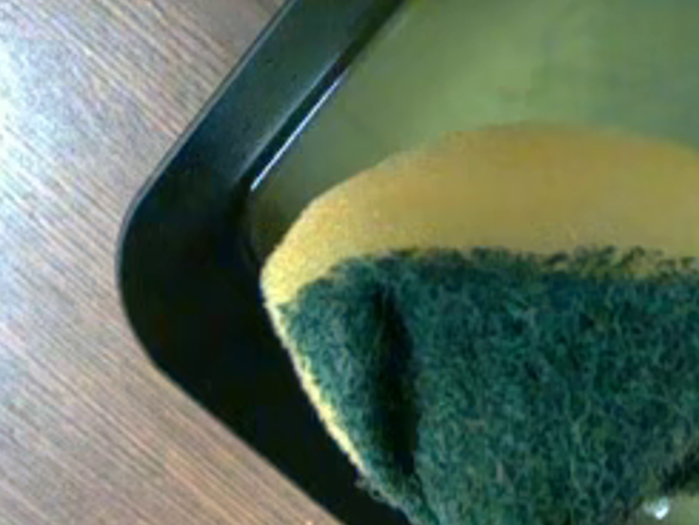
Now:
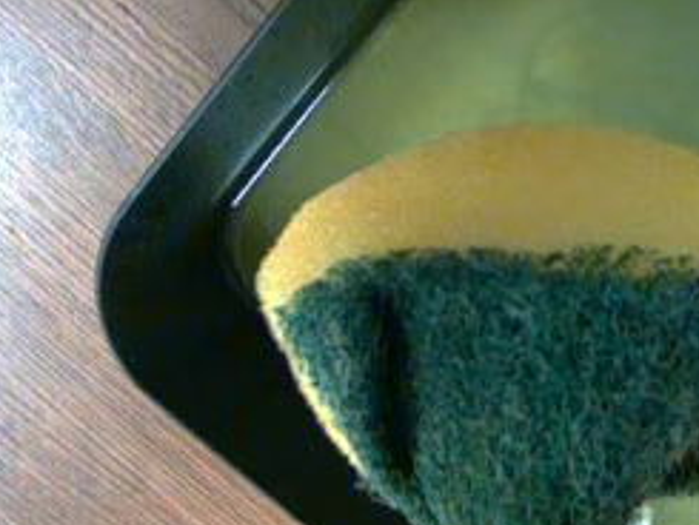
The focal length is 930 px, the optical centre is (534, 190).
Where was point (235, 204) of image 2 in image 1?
[252, 187]
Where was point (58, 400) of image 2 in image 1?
[77, 384]
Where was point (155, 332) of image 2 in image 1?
[173, 315]
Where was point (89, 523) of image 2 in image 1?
[107, 506]
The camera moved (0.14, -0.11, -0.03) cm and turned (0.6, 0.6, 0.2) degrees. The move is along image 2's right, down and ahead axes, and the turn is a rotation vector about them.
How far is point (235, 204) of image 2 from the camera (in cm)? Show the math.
Same point in image 1: (252, 187)
Lens distortion: small
With the camera's turn undone = (252, 187) rotated by (-0.6, -0.6, -0.2) degrees = (241, 198)
Parallax in x = 241 - 235 = 6 px, too small to triangulate
Depth by eye ~ 19.6 cm
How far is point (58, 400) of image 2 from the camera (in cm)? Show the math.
Same point in image 1: (77, 384)
Lens distortion: small
With the camera's turn undone = (77, 384) rotated by (-0.6, -0.6, -0.2) degrees = (64, 397)
Parallax in x = 64 - 58 = 6 px, too small to triangulate
Depth by eye ~ 22.0 cm
